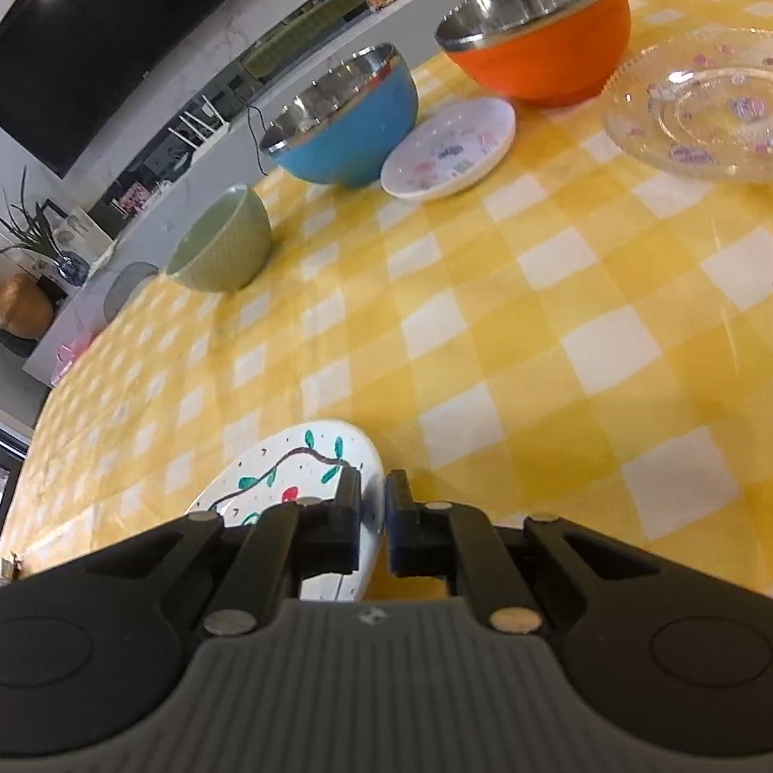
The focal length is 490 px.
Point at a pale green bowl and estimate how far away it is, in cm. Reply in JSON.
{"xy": [225, 249], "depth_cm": 31.8}
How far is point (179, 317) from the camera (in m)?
0.416
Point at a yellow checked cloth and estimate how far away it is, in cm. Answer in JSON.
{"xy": [618, 346], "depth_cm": 15.0}
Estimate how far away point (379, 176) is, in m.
0.321
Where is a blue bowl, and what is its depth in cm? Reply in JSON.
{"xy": [340, 129], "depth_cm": 27.1}
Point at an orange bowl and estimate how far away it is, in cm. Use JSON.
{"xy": [545, 35], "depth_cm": 18.5}
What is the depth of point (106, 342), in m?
0.561
